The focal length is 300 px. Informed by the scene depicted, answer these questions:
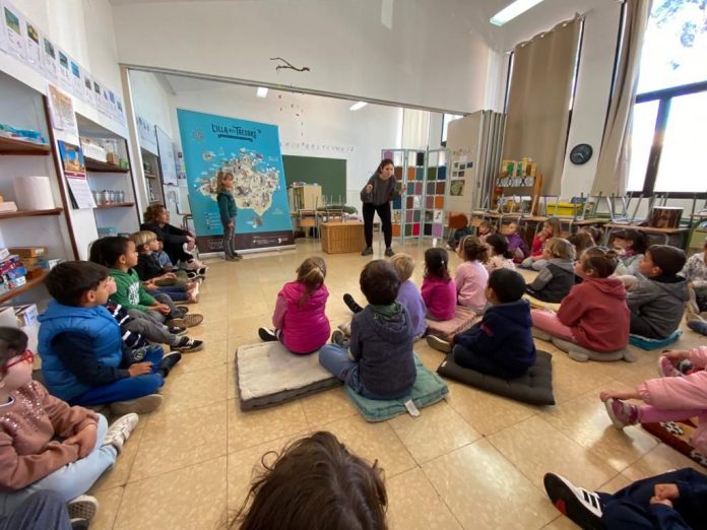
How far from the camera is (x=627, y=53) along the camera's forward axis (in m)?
4.32

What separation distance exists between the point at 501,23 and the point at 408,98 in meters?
2.66

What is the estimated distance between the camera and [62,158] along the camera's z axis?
221 centimetres

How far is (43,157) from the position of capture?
213 centimetres

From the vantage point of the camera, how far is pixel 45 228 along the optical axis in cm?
223

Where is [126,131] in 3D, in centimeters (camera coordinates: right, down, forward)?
(-281, -165, 372)

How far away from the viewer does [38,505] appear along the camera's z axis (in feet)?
2.72

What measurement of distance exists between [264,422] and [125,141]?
3.97 metres

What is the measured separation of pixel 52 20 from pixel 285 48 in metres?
2.74

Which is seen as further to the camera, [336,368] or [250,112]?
[250,112]

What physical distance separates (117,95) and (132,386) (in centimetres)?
368

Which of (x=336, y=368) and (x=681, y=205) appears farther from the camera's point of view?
(x=681, y=205)

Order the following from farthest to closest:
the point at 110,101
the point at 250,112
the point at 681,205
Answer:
the point at 250,112
the point at 681,205
the point at 110,101

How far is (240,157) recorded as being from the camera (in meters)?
4.84

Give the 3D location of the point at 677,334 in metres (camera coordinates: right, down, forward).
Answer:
(2.41, 0.52, 2.24)

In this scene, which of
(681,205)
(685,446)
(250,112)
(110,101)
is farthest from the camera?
(250,112)

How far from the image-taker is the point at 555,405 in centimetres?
157

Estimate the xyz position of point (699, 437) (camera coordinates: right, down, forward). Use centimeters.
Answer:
(132, 66, 115)

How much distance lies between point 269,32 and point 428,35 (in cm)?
286

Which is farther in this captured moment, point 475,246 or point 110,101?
point 110,101

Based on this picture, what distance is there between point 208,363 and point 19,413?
0.97 m

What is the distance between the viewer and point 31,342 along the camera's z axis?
191 cm

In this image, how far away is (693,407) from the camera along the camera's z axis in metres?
1.14
